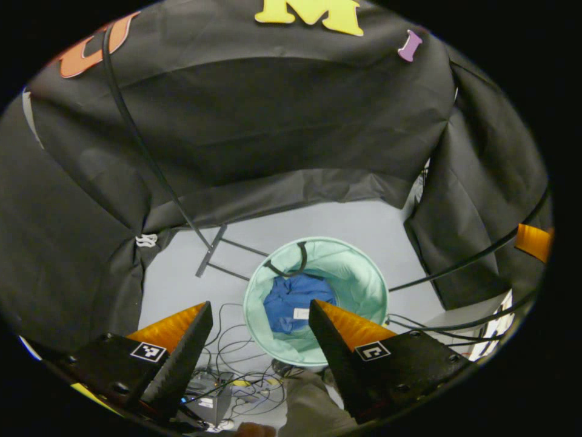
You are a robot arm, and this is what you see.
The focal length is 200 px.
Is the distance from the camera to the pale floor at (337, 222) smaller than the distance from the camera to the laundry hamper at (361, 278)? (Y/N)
N
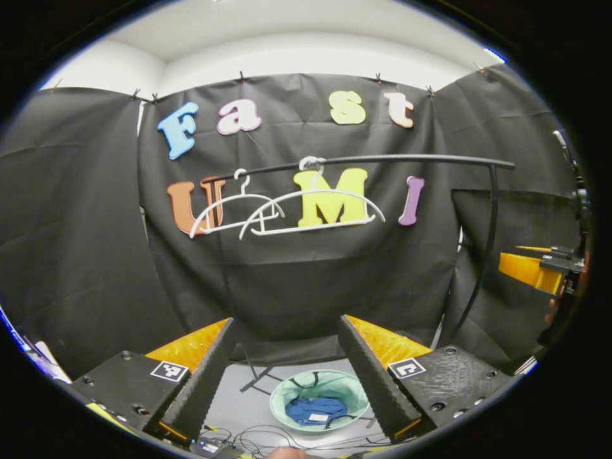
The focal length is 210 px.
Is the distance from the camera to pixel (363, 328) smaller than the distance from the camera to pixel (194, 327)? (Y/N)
Y
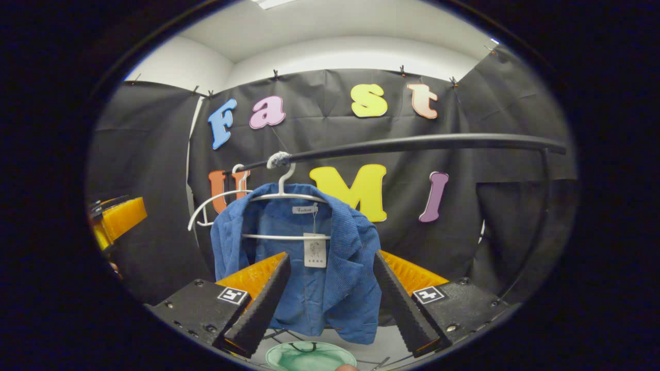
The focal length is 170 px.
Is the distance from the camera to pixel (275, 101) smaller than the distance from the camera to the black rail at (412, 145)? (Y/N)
N
